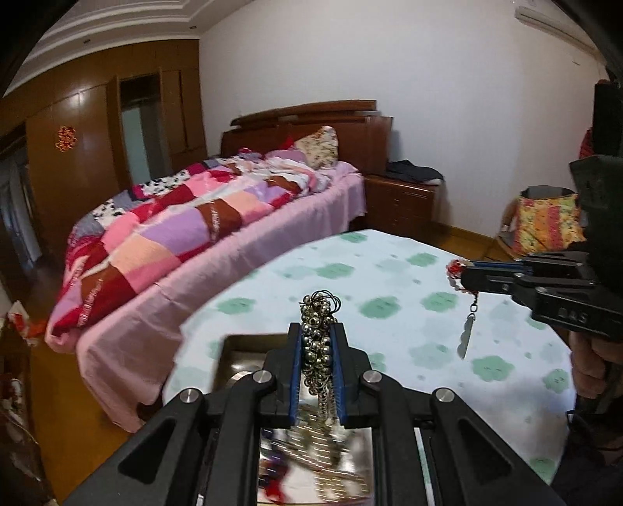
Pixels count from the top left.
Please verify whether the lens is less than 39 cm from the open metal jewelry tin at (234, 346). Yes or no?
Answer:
yes
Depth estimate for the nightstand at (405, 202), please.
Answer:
approx. 153.2 cm
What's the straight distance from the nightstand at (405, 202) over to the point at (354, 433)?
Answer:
approx. 158.2 cm
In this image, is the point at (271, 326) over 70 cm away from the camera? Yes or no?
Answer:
no
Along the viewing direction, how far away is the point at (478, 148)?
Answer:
approx. 131.9 cm
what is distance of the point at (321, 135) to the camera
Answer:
approx. 168.6 cm
